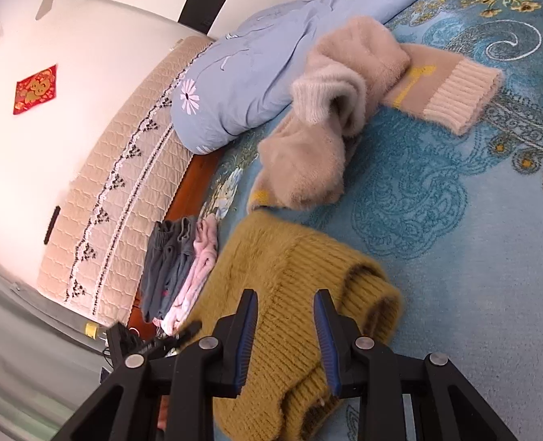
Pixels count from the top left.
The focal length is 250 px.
<question>What's the camera depth reading for the quilted headboard at [123, 171], in centimeters? (Use 'None' if it's out of view.)</question>
<answer>The camera is 94.5 cm from the quilted headboard at [123, 171].</answer>
<question>Would you say the beige fuzzy sweater at [341, 83] is behind the surface at [370, 119], depth-wise, from the camera's view? (Y/N)
(Use 'None' if it's out of view.)</question>
<answer>N.</answer>
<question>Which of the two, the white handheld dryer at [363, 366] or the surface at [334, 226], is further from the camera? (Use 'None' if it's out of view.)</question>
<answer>None</answer>
<question>Can you see a light blue floral quilt? (Y/N)</question>
<answer>Y.</answer>
